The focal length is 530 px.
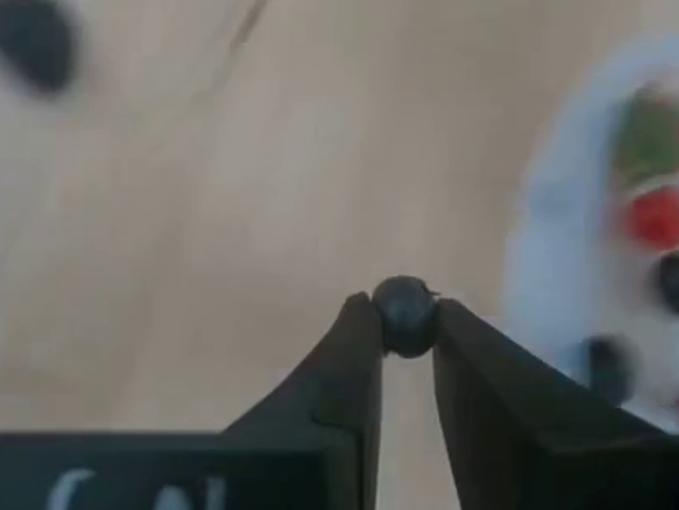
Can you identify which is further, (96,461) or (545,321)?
(545,321)

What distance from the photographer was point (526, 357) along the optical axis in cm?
7.7

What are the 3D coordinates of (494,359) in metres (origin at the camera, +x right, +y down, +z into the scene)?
(0.022, 0.015, 0.076)

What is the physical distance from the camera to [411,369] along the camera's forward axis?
0.187 metres

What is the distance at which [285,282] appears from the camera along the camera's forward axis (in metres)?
0.174

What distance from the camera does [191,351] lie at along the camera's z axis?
16.6cm

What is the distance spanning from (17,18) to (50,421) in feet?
0.363

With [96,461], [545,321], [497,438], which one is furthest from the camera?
[545,321]

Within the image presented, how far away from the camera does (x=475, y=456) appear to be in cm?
7.5

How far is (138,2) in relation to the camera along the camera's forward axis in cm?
16.0

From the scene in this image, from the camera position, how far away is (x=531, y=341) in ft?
0.656

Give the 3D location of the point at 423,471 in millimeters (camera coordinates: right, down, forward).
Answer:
(29, 76, 188)

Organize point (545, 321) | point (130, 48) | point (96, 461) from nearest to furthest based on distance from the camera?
point (96, 461) < point (130, 48) < point (545, 321)

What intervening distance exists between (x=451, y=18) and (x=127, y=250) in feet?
0.446

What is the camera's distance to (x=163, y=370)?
0.164m

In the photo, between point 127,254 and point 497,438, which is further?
point 127,254

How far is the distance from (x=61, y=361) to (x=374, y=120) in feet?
0.402

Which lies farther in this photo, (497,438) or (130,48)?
(130,48)

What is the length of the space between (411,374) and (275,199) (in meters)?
0.076

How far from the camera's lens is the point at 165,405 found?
0.538 feet

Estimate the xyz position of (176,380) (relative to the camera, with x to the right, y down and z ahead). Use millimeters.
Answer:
(-50, 38, 165)

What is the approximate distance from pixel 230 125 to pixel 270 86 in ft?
0.061

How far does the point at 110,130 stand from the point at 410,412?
0.437 ft
